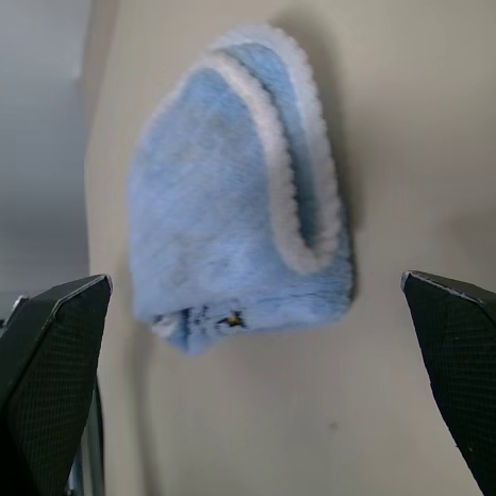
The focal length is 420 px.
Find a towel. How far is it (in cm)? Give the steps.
Location: (240, 236)
Opposite edges: (196, 64), (254, 331)
Size in the image = sqrt((254 - 196)^2 + (331 - 64)^2) = 273 px
Physical size: about 11.2 cm
Distance from the camera = focal length * physical size / size in the image = 420 * 11.2 / 273 = 17.2 cm
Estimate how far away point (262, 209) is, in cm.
15.3
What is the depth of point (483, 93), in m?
0.100
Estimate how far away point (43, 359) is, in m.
0.064
